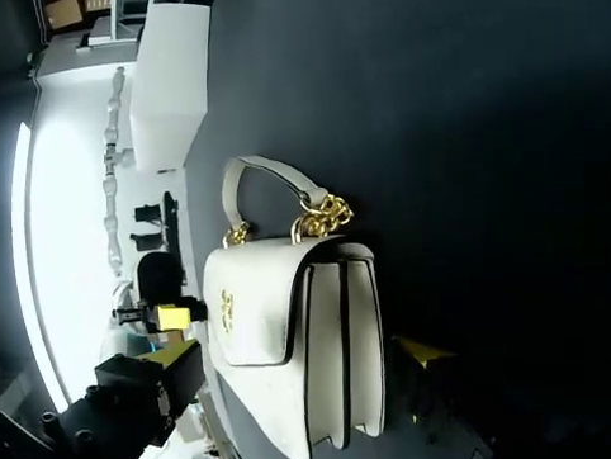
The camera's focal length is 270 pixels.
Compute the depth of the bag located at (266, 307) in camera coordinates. 12.8 cm
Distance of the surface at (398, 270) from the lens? 12.4 cm
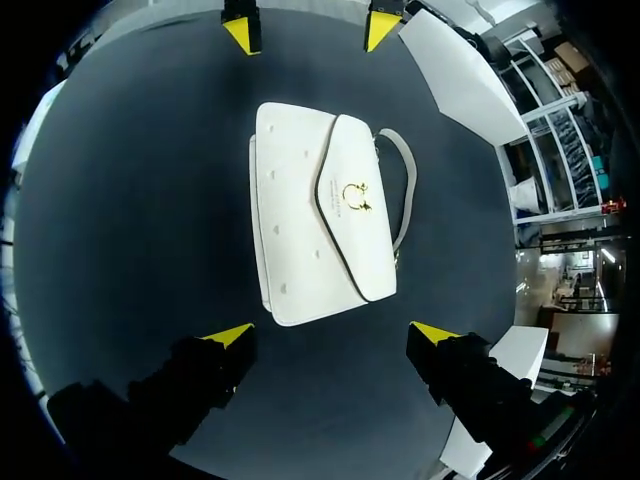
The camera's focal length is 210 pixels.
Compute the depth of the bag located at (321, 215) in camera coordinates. 17.1 cm
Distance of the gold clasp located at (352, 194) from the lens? 18.5 cm
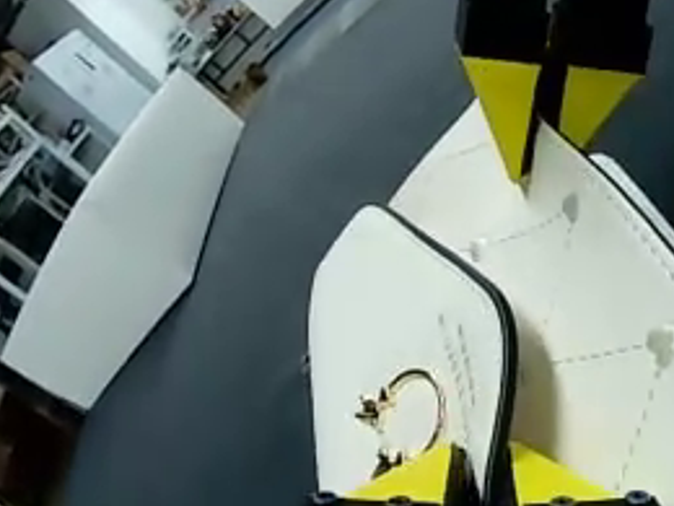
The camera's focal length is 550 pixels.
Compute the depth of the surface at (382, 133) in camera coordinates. 40.5 cm
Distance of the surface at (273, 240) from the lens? 45.2 cm
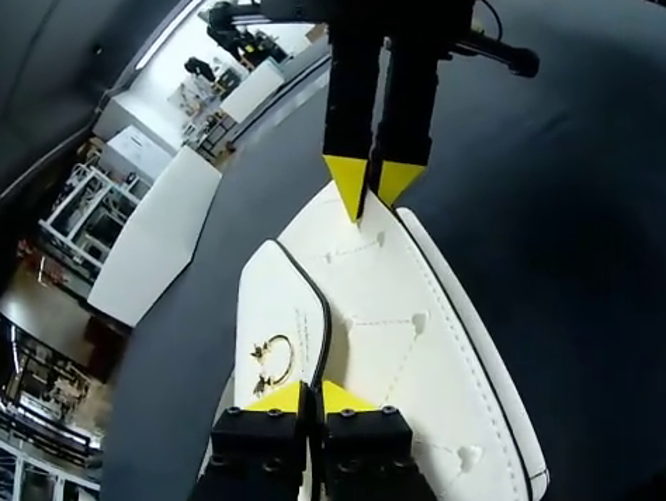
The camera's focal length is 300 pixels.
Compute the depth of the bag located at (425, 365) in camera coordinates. 9.5 cm
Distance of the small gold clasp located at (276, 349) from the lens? 14.9 cm
